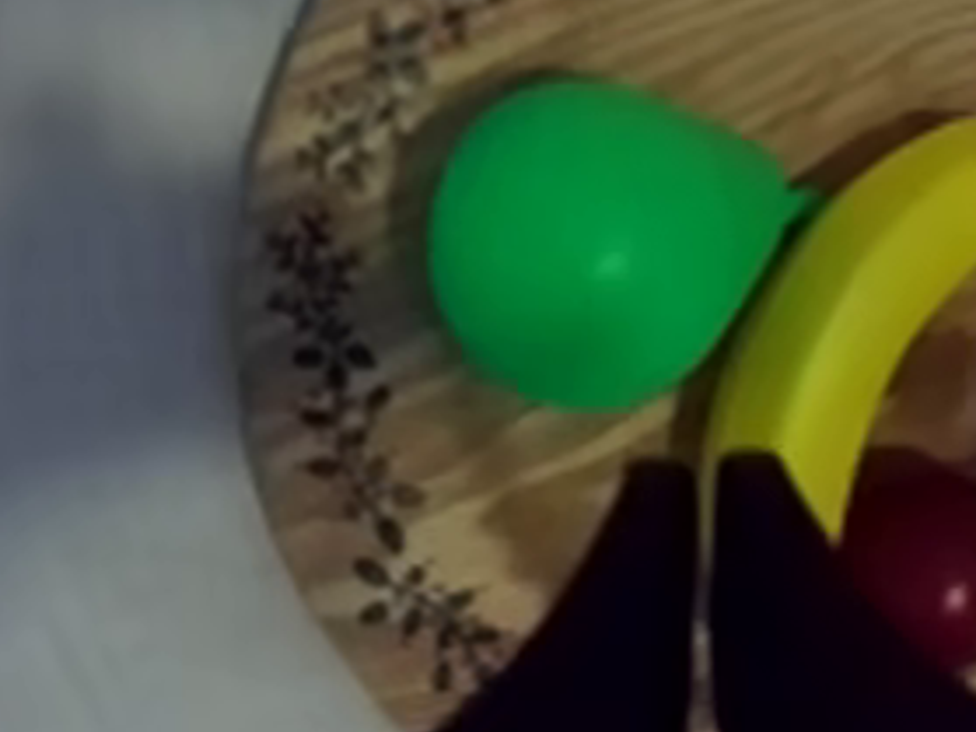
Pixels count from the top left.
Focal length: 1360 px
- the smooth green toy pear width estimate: 6.7 cm.
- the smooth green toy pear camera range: 27.0 cm.
